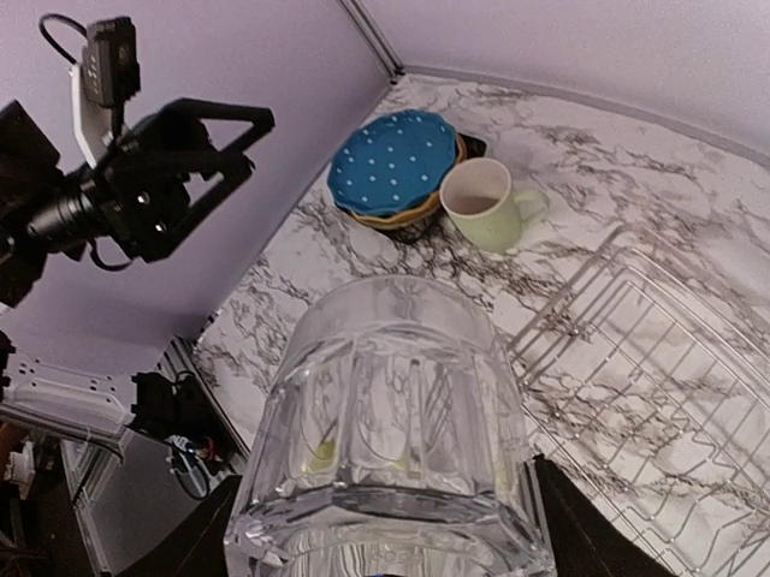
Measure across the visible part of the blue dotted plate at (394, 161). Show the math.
Real size ≈ 19.4 cm
Opposite edges: (328, 185), (455, 142)
Size in pixels = √((455 − 328)² + (185 − 142)²) = 134 px
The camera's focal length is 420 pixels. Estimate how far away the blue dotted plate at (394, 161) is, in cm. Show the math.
Depth = focal length × real size ÷ size in pixels = 420 × 19.4 ÷ 134 = 60.8 cm
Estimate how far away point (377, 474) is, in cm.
7.7
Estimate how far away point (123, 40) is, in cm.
18.5
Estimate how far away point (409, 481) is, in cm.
7.6
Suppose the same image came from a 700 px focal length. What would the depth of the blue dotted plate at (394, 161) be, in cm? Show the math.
Depth = focal length × real size ÷ size in pixels = 700 × 19.4 ÷ 134 = 101.3 cm
